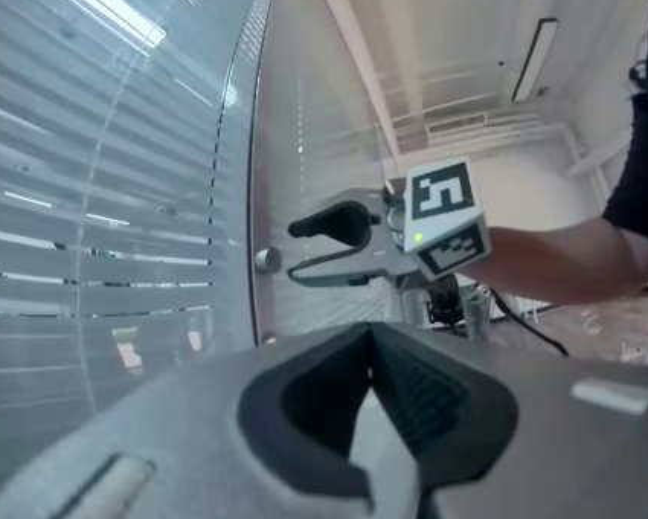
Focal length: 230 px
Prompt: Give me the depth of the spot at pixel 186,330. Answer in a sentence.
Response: From where the picture was taken, the spot at pixel 186,330 is about 0.199m away.

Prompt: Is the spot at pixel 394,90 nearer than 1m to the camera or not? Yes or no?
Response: No

